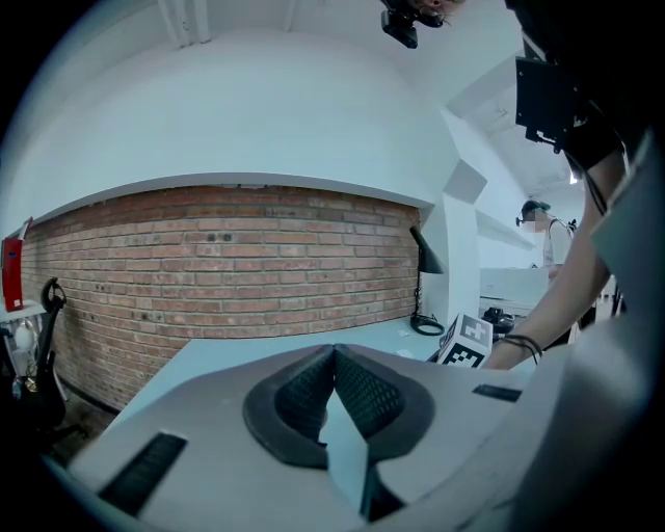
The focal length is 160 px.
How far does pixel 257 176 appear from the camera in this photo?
527 millimetres

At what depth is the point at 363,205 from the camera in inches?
31.35

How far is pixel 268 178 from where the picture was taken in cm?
55.2

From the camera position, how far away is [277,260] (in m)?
0.66

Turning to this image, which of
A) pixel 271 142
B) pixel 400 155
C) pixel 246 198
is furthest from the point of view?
pixel 400 155

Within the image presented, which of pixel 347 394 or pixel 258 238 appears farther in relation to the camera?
pixel 258 238

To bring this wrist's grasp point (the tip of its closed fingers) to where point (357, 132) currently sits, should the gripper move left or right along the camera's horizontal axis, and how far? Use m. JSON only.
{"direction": "right", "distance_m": 0.124}

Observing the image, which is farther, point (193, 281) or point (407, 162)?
point (407, 162)

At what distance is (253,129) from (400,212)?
873 millimetres

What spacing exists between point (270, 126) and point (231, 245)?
1.782ft

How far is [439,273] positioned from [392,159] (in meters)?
0.62

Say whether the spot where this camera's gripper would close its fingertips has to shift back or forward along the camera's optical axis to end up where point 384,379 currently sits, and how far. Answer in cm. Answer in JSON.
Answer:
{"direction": "back", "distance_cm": 5.2}

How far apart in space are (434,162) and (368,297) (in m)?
0.88

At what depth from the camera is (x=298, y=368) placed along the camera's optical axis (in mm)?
71

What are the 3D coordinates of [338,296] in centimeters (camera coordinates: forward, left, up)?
(74.2, -3.2, -16.1)

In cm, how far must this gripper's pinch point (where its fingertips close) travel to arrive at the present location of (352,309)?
68.5

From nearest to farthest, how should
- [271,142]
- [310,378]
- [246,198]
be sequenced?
[310,378], [271,142], [246,198]

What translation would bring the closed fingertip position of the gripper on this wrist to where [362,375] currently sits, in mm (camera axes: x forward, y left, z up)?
(-39, -8, -6)

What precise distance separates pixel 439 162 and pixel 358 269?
78.4 centimetres

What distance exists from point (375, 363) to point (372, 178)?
75.3cm

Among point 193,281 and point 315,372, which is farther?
point 193,281

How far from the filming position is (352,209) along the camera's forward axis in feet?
2.55

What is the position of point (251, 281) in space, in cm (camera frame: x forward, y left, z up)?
(62.3, 33.8, -7.6)

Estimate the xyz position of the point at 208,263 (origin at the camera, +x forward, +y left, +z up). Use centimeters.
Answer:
(56.6, 52.2, -0.1)

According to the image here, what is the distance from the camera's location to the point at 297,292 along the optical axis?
68.3cm

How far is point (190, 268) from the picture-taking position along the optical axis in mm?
539

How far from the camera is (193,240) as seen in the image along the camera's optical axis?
545 mm
